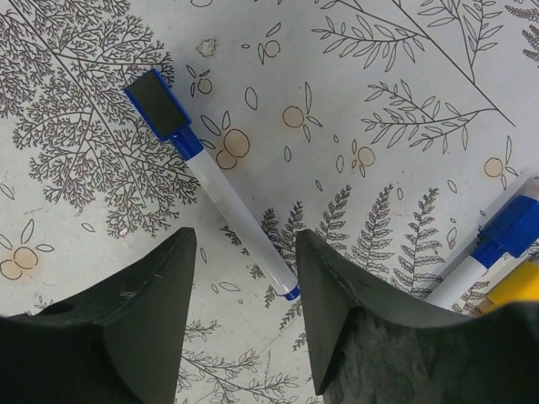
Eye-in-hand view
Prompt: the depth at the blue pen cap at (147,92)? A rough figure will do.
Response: about 5 inches

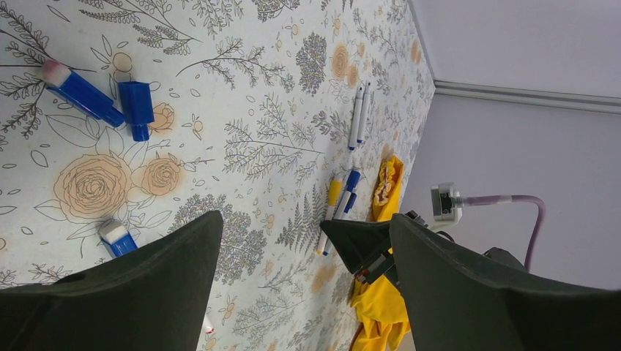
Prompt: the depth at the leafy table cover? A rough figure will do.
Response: about 10 inches

